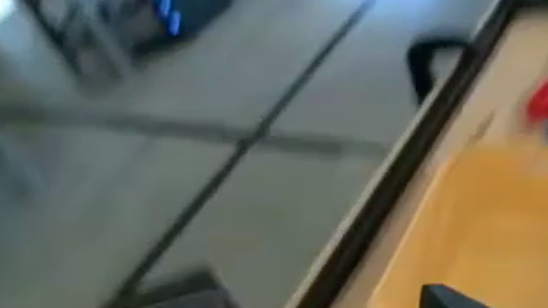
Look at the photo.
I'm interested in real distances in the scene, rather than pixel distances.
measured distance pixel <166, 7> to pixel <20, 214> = 142 cm
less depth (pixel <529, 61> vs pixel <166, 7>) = Pixel <529, 61>
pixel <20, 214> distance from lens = 272 cm
